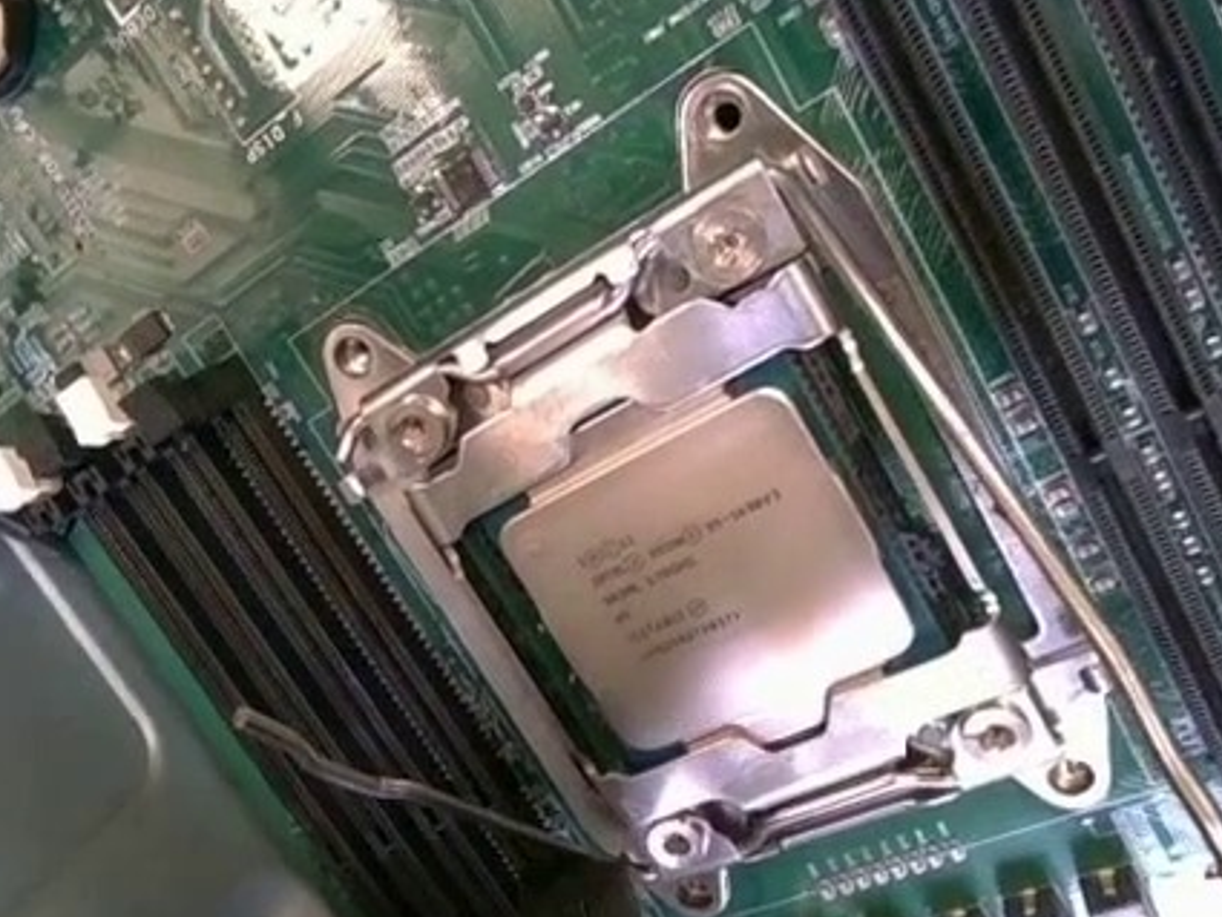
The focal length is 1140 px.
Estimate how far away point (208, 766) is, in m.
0.19
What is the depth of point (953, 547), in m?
0.13
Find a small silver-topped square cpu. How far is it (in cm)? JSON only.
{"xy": [700, 564], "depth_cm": 14.5}
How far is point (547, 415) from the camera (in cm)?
14.3
